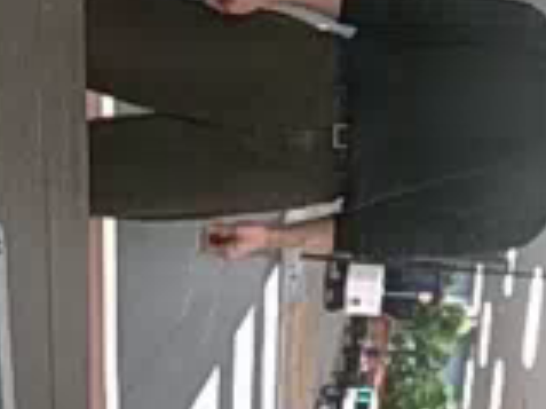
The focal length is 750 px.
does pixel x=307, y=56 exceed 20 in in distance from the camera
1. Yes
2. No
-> 1.
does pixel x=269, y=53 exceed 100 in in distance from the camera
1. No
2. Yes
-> 1.
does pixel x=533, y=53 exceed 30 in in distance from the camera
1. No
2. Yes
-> 2.
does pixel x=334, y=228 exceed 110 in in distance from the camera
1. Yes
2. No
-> 2.
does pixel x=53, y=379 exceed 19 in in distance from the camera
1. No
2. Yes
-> 2.
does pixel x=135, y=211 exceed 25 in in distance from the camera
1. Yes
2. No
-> 1.
